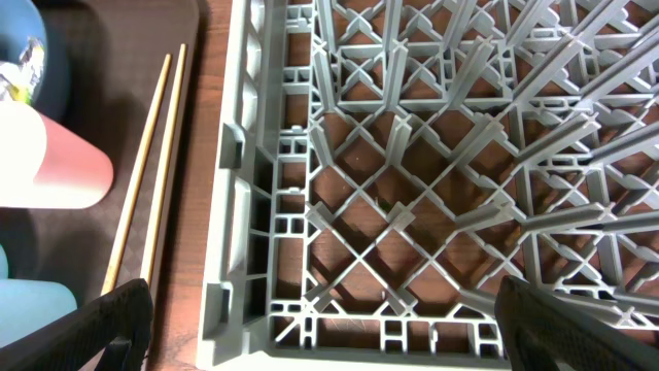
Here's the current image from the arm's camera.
My fingers vs the large dark blue bowl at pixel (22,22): how far apart, left to right?
a: 12.4 inches to the right b: 12.4 inches to the left
-> b: 12.4 inches to the left
How much more forward travel do the fingers need to be level with the large dark blue bowl?
a: 17.2 inches b: 12.0 inches c: 24.8 inches d: 35.7 inches
-> b: 12.0 inches
What's the image-vertical offset of the large dark blue bowl from the gripper's line in the wrist camera?
a: 3.2 inches up b: 3.2 inches down
-> a: 3.2 inches up
